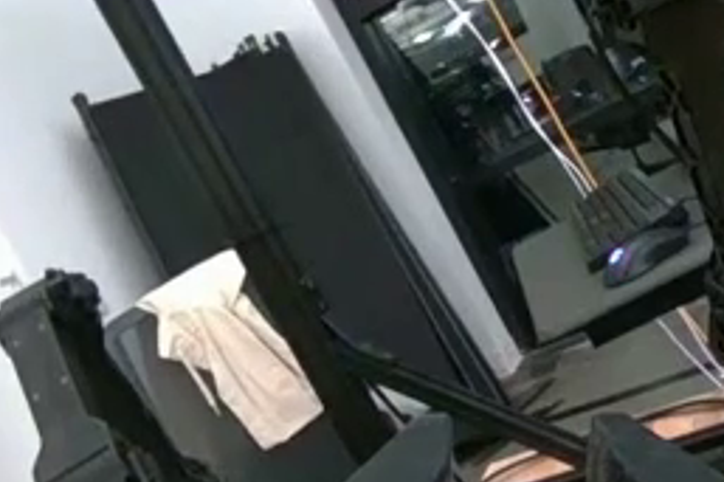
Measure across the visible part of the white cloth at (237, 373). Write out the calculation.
Actual size ≈ 43.7 cm
Endpoints: (181, 274), (277, 443)
Size in the image = sqrt((277 - 181)^2 + (443 - 274)^2) = 194 px
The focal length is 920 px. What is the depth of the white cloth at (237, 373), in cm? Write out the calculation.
Depth = focal length * actual size / size in the image = 920 * 43.7 / 194 = 207.2 cm
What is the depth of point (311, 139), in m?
3.541
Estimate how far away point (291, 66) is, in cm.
354.4
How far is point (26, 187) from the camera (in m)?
3.161
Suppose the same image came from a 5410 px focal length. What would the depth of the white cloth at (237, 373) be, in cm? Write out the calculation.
Depth = focal length * actual size / size in the image = 5410 * 43.7 / 194 = 1218.6 cm
